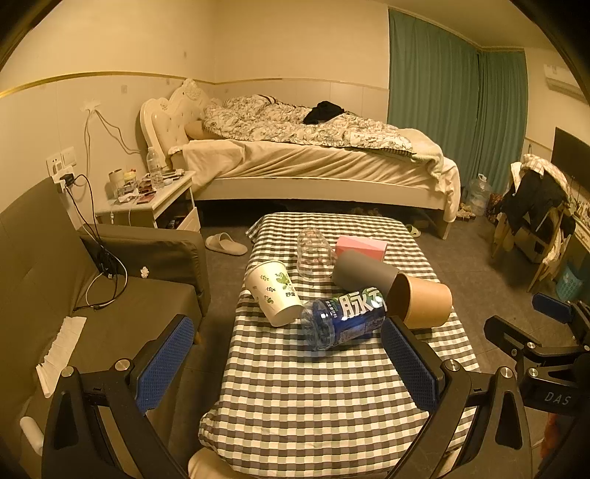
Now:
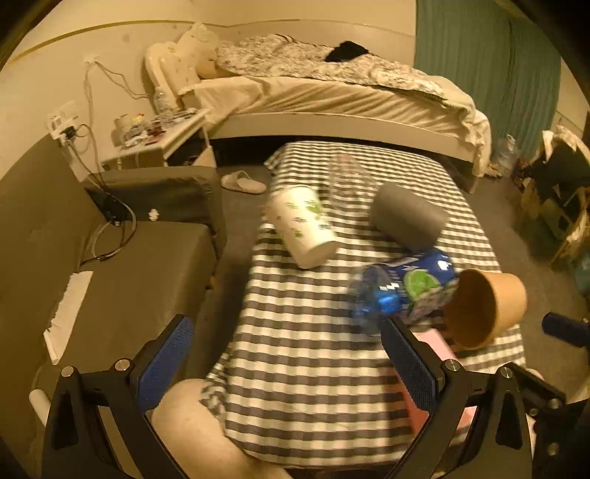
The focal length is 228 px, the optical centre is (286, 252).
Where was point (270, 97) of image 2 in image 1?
[251, 162]
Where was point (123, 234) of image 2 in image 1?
[115, 287]
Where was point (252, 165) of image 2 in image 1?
[234, 226]
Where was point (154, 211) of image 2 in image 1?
[145, 268]
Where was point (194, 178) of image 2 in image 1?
[182, 242]
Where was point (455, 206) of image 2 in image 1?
[413, 262]
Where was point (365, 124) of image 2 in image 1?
[338, 186]
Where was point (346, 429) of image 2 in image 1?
[313, 447]
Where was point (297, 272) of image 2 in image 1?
[270, 329]
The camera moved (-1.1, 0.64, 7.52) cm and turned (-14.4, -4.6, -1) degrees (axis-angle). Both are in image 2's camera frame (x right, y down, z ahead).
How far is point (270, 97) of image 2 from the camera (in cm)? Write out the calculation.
In image 1: (251, 162)
Lens distortion: too large to triangulate
Depth by eye ≈ 100.9 cm
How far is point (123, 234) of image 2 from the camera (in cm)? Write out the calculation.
In image 1: (115, 287)
Lens distortion: too large to triangulate
Depth by eye ≈ 61.0 cm
